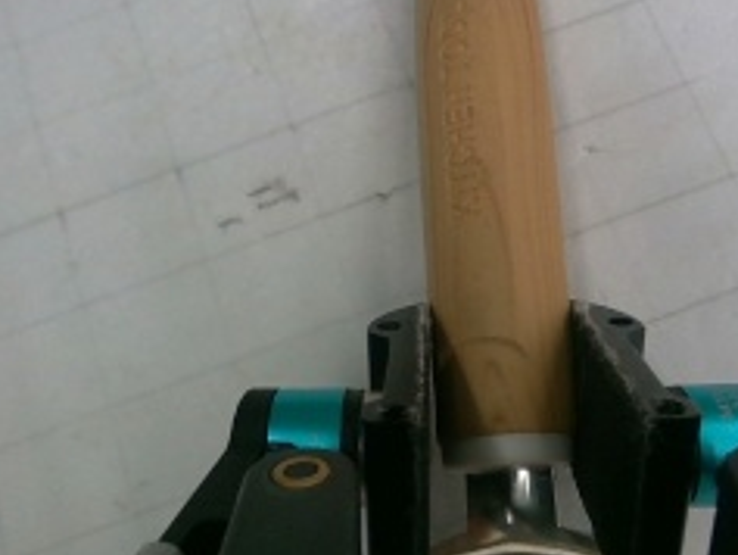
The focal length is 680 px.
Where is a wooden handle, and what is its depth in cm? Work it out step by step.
Position in the image: (487, 113)
Opposite edges: (428, 216), (558, 207)
Span in pixels = √((558 − 428)² + (216 − 207)²) = 130 px
Actual span ≈ 1.8 cm
Distance = focal length × actual span ÷ span in pixels = 680 × 1.8 ÷ 130 = 9.4 cm
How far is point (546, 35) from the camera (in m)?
0.127
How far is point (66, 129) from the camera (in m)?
0.130
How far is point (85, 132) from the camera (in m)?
0.129
